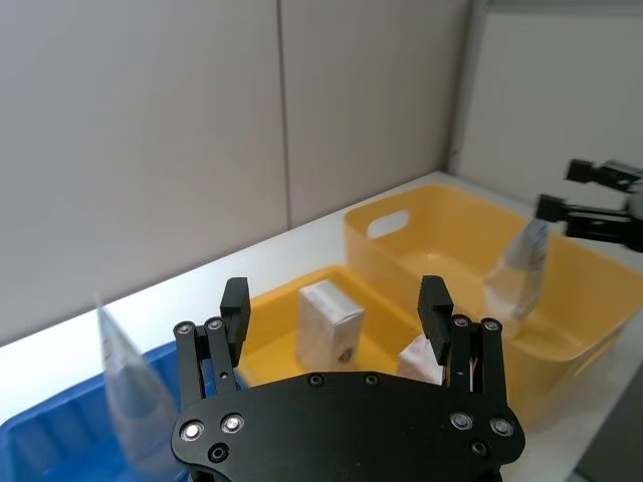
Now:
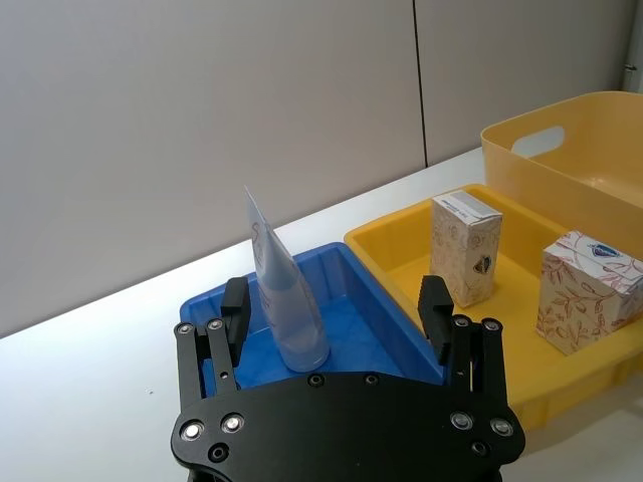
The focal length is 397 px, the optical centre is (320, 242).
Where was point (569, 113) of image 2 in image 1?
[412, 200]
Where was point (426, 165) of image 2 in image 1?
[289, 227]
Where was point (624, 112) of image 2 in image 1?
[452, 203]
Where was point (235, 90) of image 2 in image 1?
[83, 152]
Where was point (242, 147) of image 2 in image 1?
[89, 212]
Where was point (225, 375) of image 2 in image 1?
on the gripper
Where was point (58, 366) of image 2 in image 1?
out of view
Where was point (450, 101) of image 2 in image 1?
[313, 171]
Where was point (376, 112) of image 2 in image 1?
[242, 179]
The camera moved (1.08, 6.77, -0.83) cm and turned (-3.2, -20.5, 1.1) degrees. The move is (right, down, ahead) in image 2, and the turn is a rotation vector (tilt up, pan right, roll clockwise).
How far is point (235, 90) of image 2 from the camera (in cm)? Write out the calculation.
In image 1: (83, 152)
Lens distortion: small
Without the rotation = (83, 152) rotated by (3.2, 20.5, -1.1) degrees = (244, 144)
Disparity in y = 144 - 90 = 54 px
Pixels from centre = 144 - 242 = -98 px
Depth = (focal length * move down - pixels from centre * move ahead) / disparity = (397 * 6.77 - (-98) * (-0.83)) / 54 = (2687.69 - 81.34) / 54 = 2606.35 / 54 = 48.3 cm
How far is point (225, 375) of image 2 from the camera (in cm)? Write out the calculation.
In image 1: it moves with the camera, so can't triangulate
Depth by eye: about 14.1 cm
